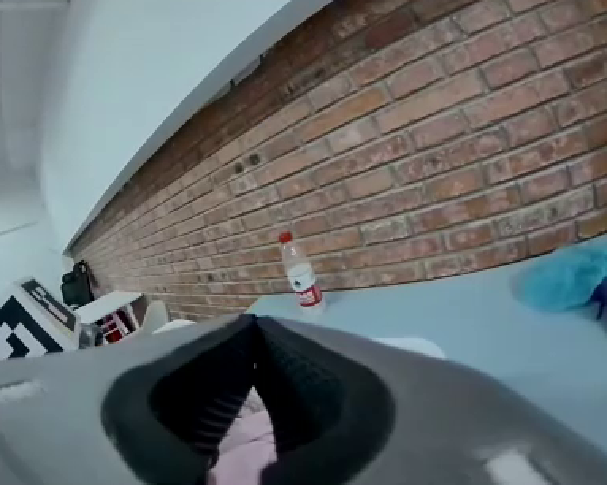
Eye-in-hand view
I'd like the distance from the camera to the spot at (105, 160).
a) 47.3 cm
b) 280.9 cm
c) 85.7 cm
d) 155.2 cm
c)

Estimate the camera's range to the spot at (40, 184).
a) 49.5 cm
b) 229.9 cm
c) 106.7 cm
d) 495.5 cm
b)

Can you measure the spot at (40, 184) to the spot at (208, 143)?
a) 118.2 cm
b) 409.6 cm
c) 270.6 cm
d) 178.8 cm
b)

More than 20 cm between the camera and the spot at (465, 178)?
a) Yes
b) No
a)

